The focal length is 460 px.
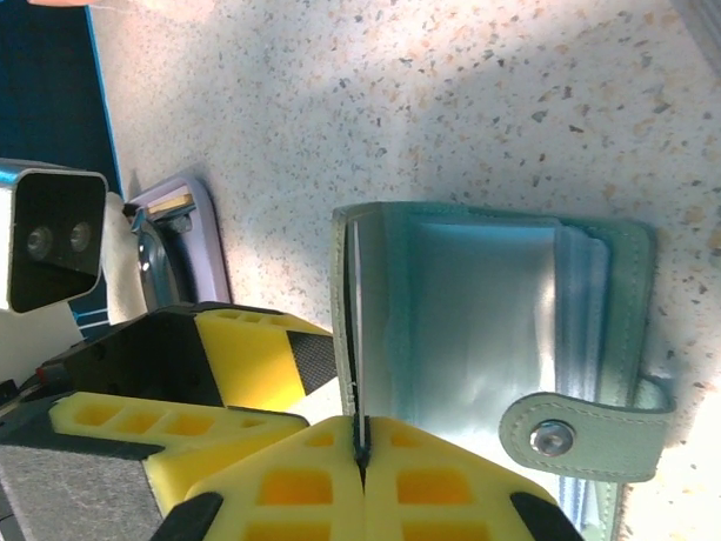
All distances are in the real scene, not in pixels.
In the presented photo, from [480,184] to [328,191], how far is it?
9.1 centimetres

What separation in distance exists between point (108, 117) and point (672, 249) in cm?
68.4

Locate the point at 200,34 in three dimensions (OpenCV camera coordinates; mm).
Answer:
(-110, -162, 313)

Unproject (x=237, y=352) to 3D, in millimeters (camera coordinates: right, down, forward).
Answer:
(-51, 34, 188)

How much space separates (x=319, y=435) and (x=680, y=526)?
110 mm

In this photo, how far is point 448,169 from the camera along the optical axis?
16.3cm

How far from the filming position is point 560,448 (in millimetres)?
118

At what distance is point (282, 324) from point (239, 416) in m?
0.077

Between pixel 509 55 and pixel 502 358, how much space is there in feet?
0.298

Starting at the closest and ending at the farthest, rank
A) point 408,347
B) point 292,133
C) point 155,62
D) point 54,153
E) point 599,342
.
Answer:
point 599,342 < point 408,347 < point 292,133 < point 155,62 < point 54,153

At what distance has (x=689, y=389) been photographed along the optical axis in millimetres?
115

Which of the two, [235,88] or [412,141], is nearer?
[412,141]

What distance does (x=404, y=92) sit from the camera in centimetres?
17.3

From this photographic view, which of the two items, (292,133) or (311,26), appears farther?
(292,133)

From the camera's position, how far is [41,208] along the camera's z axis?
5.30 inches

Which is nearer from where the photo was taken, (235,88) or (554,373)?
(554,373)

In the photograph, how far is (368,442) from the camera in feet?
0.252

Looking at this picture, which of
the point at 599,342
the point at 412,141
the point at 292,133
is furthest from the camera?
the point at 292,133

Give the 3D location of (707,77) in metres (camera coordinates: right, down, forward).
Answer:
(0.076, -0.042, 0.100)

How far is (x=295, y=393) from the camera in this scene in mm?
189

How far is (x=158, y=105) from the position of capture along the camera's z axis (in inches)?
16.54

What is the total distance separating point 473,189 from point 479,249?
0.028 m

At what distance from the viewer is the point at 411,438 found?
0.079 metres
